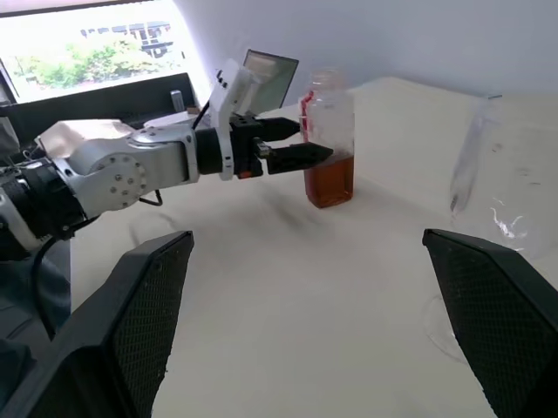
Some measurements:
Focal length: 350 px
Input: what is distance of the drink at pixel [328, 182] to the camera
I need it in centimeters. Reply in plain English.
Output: The drink at pixel [328, 182] lies at roughly 40 centimeters from the camera.
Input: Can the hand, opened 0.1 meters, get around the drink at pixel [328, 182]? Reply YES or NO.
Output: YES
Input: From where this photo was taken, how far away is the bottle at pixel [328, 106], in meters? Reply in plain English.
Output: From the lens, the bottle at pixel [328, 106] is about 0.35 meters away.
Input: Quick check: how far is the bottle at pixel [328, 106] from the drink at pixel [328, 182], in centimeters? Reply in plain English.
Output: The straight-line distance between the bottle at pixel [328, 106] and the drink at pixel [328, 182] is 9 centimeters.
